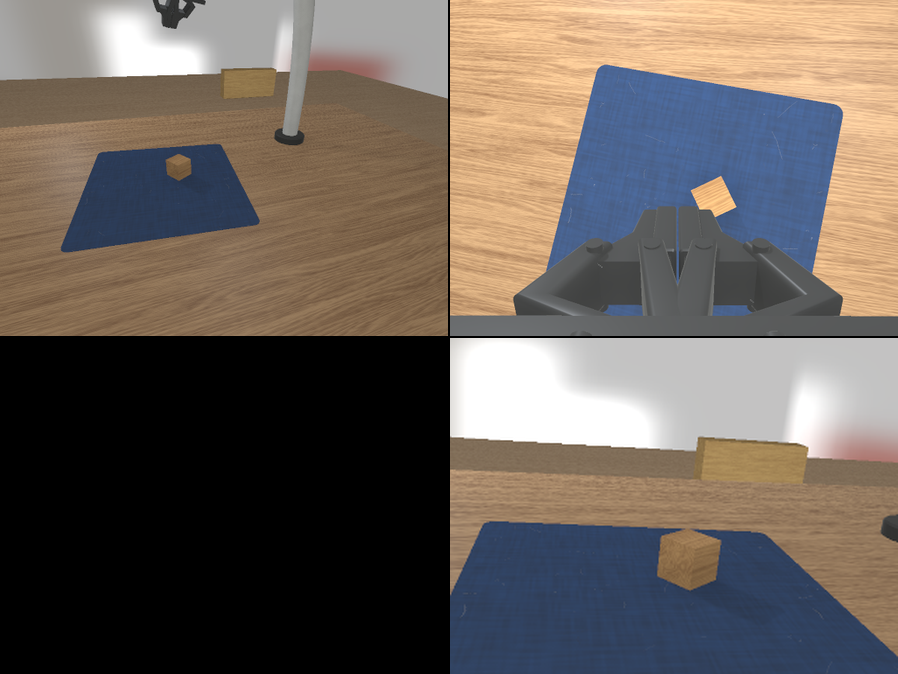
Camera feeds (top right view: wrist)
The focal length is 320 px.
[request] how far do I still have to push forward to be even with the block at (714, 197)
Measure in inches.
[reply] 9.4 inches
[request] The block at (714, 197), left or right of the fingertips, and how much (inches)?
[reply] 1.7 inches right
